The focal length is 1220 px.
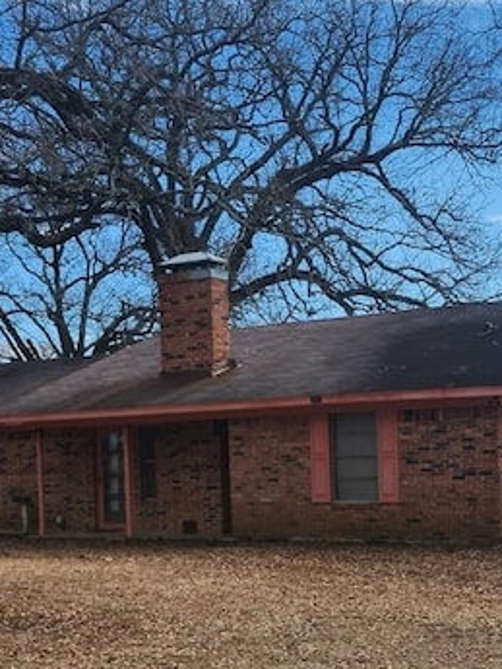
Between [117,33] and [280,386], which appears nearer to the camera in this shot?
[117,33]

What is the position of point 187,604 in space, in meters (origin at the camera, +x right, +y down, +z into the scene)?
(-0.61, 2.59, 11.56)

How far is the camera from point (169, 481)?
2014 centimetres

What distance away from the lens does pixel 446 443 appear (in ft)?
56.3

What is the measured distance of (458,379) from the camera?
17.0 metres

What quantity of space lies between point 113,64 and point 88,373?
11.6 metres

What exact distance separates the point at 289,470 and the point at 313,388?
1.35m

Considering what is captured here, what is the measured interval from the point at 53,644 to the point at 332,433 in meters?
9.34

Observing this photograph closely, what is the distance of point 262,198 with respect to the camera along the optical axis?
1403cm

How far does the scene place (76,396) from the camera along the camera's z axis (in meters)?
21.8

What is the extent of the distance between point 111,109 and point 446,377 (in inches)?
261

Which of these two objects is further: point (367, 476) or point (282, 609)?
point (367, 476)

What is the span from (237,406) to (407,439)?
2.66 m

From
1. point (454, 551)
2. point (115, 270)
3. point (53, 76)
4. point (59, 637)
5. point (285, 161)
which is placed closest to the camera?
point (59, 637)

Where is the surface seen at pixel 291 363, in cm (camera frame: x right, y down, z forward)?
(66, 49, 2010)

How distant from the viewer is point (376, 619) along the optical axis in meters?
10.4

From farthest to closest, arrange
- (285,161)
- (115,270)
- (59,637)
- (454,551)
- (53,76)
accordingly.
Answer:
1. (115,270)
2. (285,161)
3. (454,551)
4. (53,76)
5. (59,637)

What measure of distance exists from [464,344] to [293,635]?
31.7ft

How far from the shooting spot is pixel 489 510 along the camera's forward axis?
659 inches

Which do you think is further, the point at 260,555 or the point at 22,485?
the point at 22,485

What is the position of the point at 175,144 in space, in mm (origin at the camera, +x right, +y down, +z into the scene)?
(-805, -1987, 13309)

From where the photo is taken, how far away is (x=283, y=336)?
896 inches

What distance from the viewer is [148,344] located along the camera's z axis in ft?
83.0
